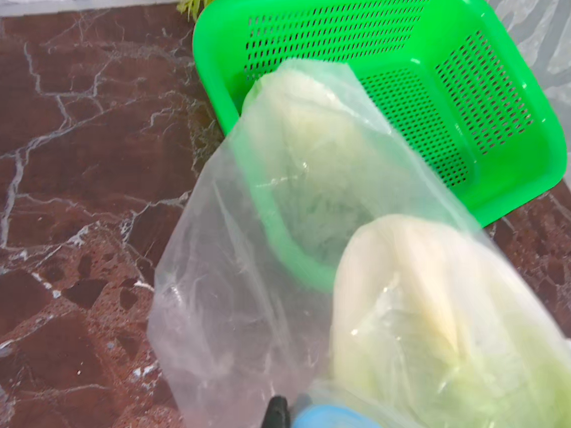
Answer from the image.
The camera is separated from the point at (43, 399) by 25.7 centimetres.
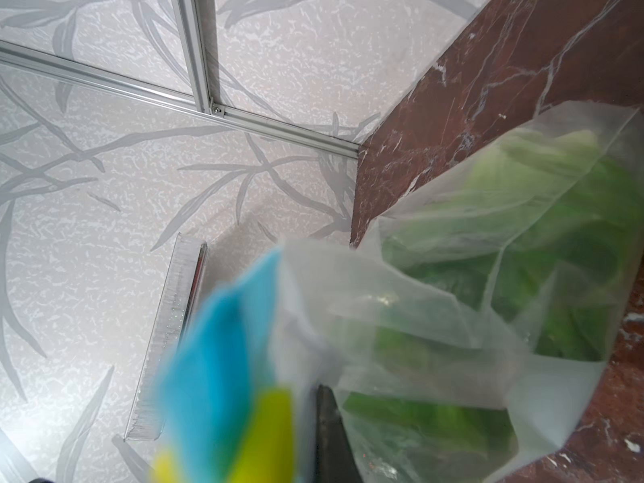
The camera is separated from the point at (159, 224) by 61.2 centimetres.
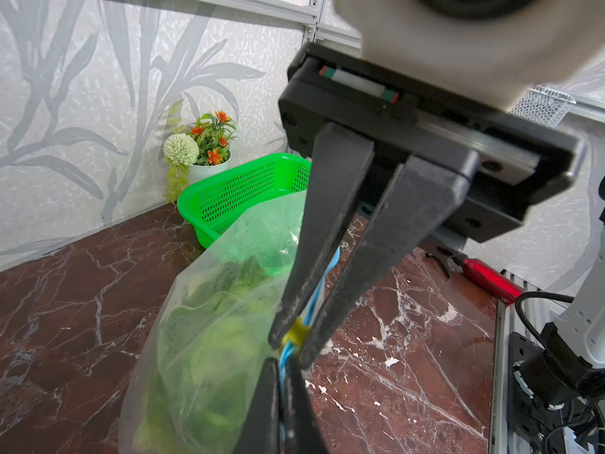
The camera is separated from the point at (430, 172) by 8.2 centimetres.
